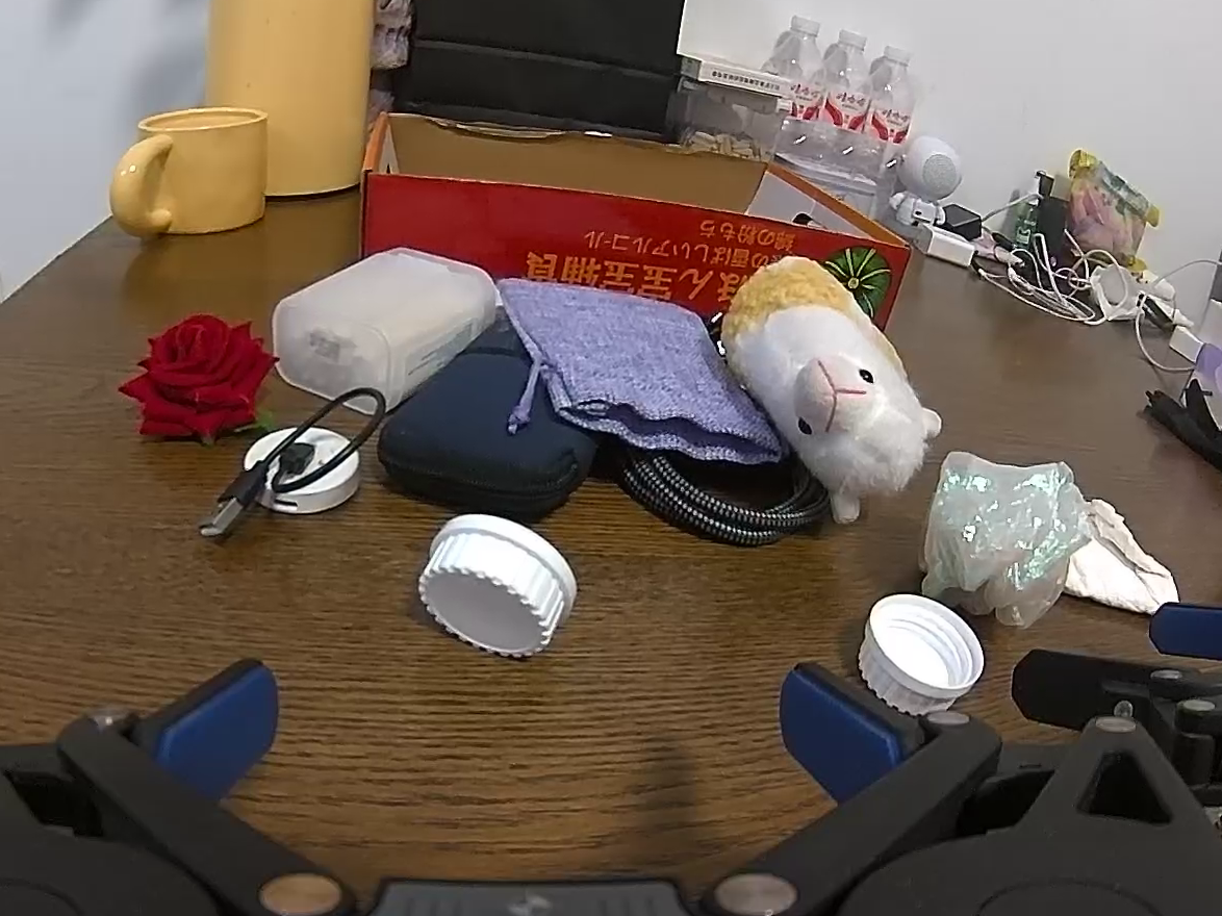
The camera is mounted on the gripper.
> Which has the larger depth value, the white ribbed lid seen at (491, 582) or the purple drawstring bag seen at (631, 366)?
The purple drawstring bag is further.
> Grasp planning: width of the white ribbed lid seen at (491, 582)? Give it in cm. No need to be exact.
About 4 cm, judging by the image.
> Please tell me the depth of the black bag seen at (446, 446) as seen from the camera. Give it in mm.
248 mm from the camera.
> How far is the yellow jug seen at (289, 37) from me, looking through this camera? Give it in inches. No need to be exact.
It's about 19 in away.
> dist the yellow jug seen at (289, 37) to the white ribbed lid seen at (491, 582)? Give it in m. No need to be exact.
Estimated: 0.50 m.
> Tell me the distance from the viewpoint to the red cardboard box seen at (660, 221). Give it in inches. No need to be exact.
The red cardboard box seen at (660, 221) sits about 15 in away.
